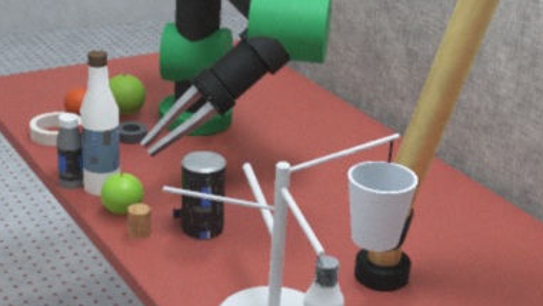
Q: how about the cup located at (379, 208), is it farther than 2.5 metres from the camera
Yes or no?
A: no
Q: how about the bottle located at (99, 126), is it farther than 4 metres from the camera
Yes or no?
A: no
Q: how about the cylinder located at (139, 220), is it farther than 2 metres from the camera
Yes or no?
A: no
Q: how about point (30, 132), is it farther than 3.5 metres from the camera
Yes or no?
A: no
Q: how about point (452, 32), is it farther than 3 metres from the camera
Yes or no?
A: no
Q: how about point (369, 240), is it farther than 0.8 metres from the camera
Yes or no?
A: yes
